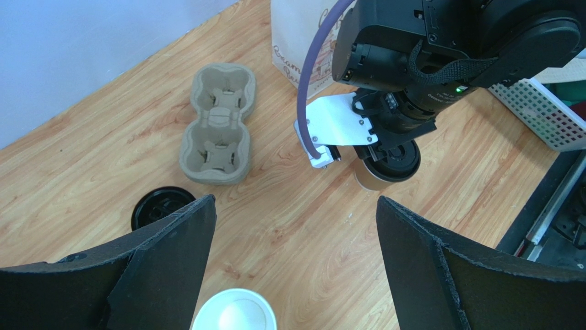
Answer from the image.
**If this image were split down the middle into two tiles, which tile would lack the black lid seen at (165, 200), left or right?
1: right 2: left**
1

**If the picture stays fixed, which way must the frame move to put the black lid in the centre, left or right?
1: right 2: left**
2

